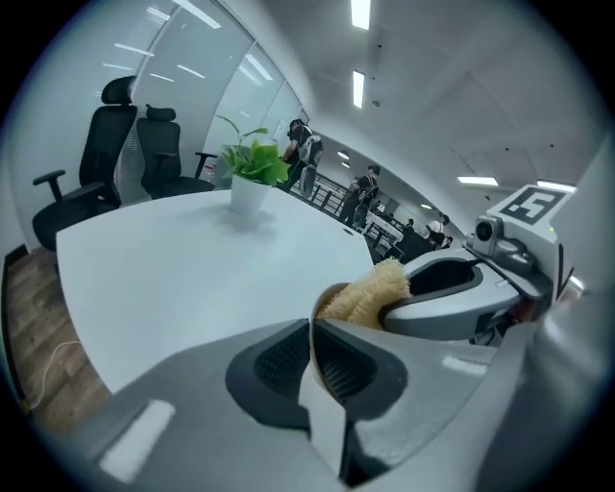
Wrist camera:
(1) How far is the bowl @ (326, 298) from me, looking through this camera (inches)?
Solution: 5.4 in
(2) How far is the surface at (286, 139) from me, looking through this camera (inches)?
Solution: 120.5 in
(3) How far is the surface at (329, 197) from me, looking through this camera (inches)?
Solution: 145.9 in
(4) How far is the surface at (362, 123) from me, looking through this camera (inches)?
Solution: 115.7 in
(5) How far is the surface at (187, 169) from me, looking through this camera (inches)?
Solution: 55.7 in
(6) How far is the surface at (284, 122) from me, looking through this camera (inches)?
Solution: 101.7 in
